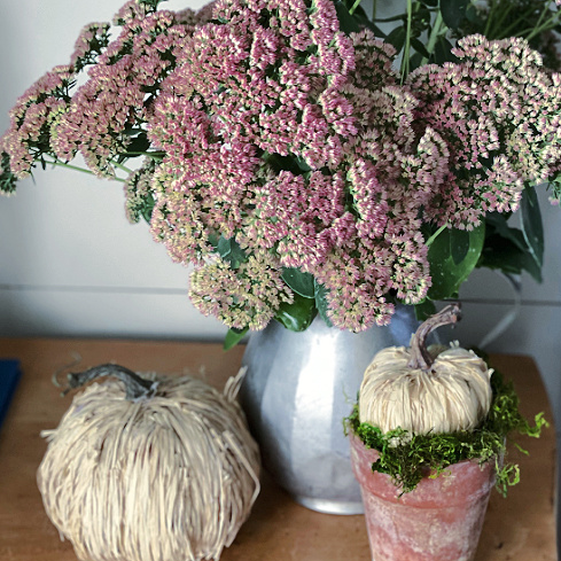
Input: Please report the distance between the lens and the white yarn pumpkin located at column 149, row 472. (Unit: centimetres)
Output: 93 cm
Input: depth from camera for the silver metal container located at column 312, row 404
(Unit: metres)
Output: 0.97 m
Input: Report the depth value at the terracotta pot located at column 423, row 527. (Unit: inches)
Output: 35 in
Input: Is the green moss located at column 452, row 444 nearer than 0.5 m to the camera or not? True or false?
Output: false
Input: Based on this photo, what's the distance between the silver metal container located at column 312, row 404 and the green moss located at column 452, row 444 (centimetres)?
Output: 14 cm
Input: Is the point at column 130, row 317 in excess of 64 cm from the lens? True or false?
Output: true
